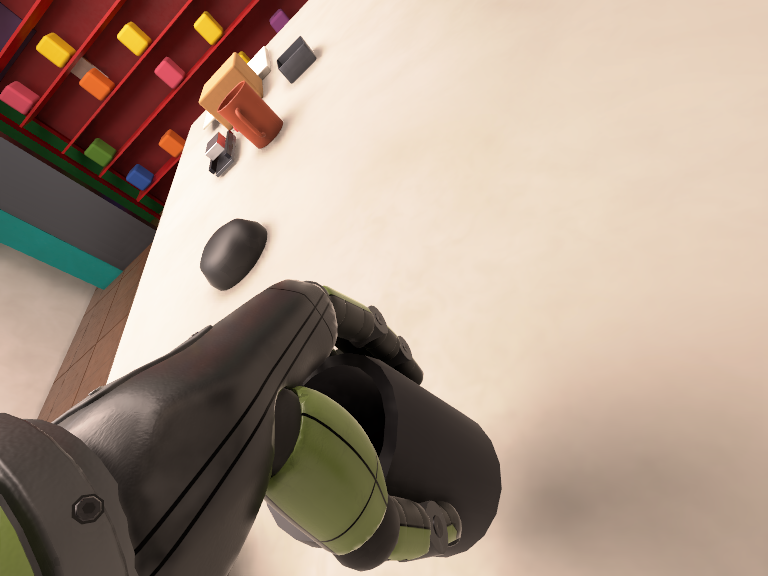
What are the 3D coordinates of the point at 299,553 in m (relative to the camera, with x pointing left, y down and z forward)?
(0.074, 0.234, 0.331)

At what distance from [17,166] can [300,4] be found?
3.265 meters

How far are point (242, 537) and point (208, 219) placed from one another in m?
1.028

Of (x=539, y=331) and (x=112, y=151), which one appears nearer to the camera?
(x=539, y=331)

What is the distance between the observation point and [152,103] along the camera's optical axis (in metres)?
4.238

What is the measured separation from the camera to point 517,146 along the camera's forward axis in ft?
1.401

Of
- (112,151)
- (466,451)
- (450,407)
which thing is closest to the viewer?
(466,451)

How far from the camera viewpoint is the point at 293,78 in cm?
115.9

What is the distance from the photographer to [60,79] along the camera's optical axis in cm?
368.9

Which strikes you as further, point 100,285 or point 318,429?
point 100,285

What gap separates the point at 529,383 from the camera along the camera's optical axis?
0.287 metres

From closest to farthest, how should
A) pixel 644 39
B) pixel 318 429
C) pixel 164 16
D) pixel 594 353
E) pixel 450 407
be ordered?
pixel 318 429 → pixel 450 407 → pixel 594 353 → pixel 644 39 → pixel 164 16

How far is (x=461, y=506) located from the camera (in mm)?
171

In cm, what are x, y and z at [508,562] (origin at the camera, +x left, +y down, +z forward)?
(-7.9, 17.4, 23.9)

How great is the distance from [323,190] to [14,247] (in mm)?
5288

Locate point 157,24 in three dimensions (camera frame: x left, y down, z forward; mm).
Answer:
(2293, -2667, 3811)

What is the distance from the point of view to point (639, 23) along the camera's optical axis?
1.346 feet

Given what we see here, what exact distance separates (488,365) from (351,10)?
1.307 m

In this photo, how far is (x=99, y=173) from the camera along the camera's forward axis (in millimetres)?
4601

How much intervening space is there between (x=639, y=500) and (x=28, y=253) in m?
5.792

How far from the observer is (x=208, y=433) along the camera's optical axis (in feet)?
0.238

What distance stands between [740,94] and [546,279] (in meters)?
0.210

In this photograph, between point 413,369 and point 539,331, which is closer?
point 413,369
